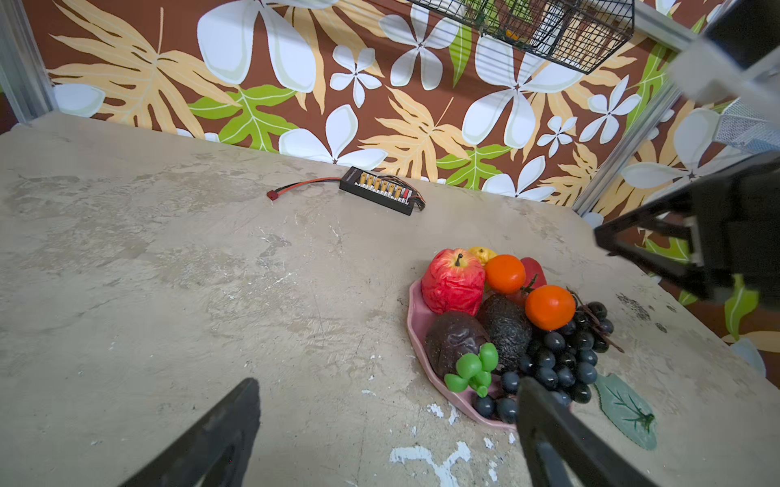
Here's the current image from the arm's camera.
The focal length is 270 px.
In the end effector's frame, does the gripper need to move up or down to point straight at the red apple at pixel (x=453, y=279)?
down

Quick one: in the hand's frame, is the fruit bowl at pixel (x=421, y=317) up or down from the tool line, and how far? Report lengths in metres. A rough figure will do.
0.13 meters down

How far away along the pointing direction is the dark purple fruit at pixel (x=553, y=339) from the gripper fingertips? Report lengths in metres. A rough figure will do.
~0.14 meters

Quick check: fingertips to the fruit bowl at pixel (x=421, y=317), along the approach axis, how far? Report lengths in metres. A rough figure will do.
~0.18 meters

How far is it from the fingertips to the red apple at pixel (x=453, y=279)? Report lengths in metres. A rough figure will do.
~0.21 meters

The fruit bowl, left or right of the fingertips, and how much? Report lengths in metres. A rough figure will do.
0.04 meters right

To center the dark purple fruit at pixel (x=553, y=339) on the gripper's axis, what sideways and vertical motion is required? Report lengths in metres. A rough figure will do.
0.16 meters right; 0.11 meters down

